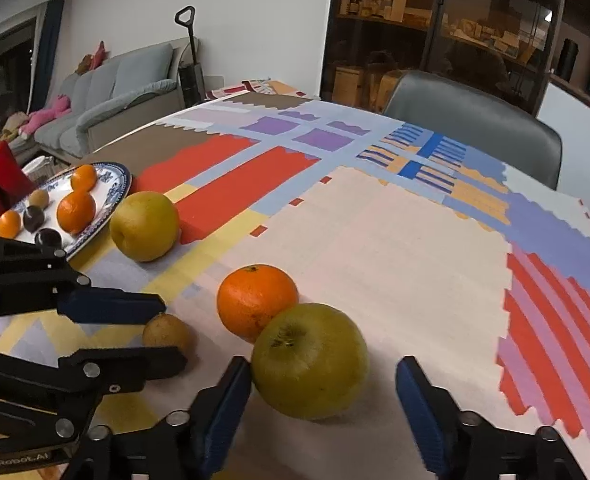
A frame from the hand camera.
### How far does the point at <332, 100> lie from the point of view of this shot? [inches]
48.2 inches

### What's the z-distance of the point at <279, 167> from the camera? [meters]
0.300 meters

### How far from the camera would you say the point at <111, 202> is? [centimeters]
23.2 centimeters

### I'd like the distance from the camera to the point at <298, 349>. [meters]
0.099 meters

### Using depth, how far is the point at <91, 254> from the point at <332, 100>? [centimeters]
125.7 centimeters

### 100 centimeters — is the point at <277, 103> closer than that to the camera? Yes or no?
yes

